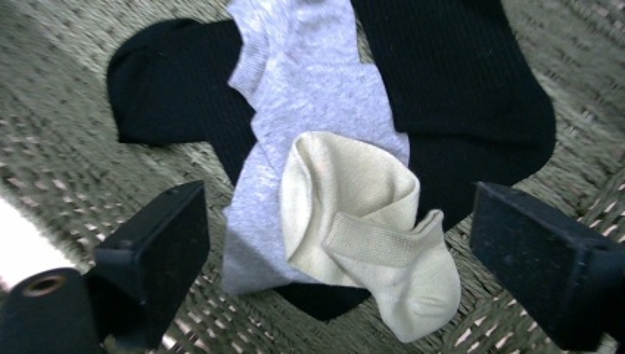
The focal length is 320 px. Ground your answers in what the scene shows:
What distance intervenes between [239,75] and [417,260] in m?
0.135

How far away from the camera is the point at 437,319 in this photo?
0.584 ft

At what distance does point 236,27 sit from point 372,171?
0.365ft

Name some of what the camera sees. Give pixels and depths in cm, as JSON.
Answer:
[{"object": "cream sock", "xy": [361, 221], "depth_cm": 15.5}, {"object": "grey sock", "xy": [310, 95], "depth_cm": 16.9}]

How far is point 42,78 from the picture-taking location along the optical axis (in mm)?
213

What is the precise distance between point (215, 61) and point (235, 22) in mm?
25

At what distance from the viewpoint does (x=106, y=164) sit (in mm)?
209

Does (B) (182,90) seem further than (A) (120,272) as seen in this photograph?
Yes

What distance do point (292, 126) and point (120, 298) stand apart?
117mm

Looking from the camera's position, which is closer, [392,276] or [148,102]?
[392,276]

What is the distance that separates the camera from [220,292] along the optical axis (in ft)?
0.643

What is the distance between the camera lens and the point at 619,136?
0.169 meters

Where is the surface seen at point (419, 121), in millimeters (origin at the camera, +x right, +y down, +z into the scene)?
(58, -30, 172)

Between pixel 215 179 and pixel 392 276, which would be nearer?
pixel 392 276

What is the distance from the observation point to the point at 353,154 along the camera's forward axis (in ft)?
0.536

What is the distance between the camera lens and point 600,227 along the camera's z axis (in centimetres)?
15.2

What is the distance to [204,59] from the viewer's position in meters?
0.182

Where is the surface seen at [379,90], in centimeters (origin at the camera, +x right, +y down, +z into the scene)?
(3.7, -4.7, 17.4)
